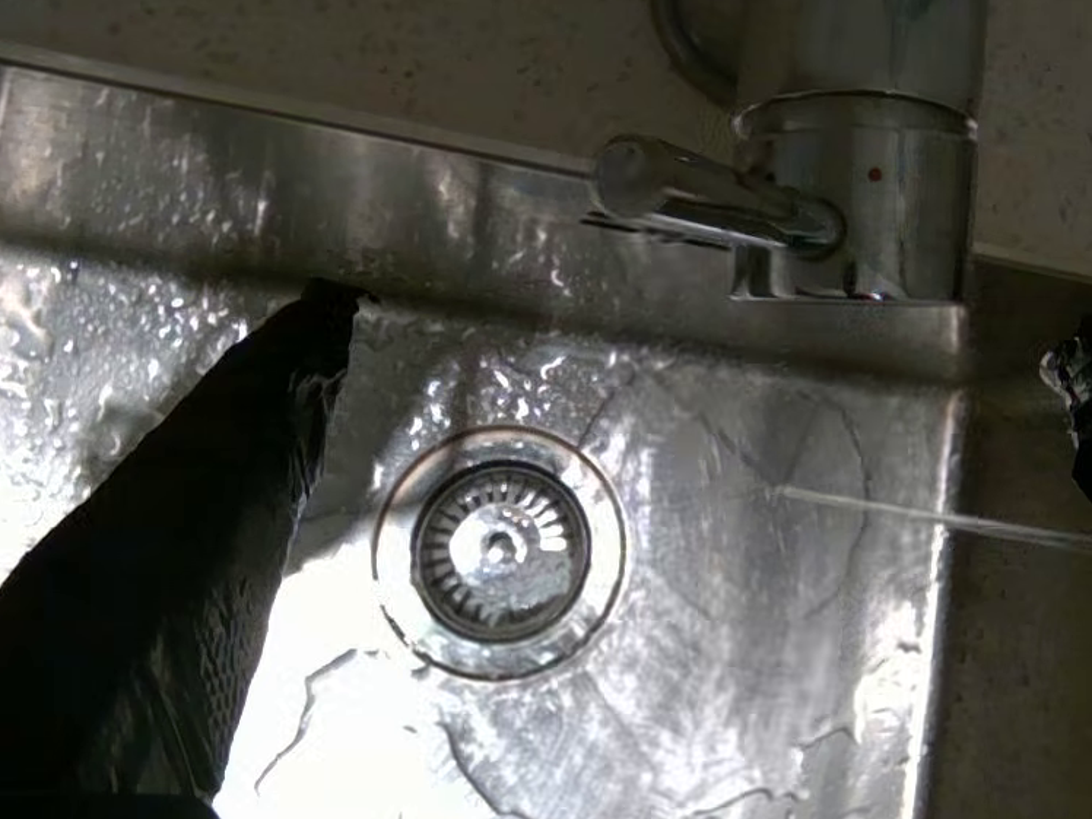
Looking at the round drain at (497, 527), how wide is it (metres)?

Approx. 0.114 m

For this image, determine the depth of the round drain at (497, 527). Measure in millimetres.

Approx. 442 mm

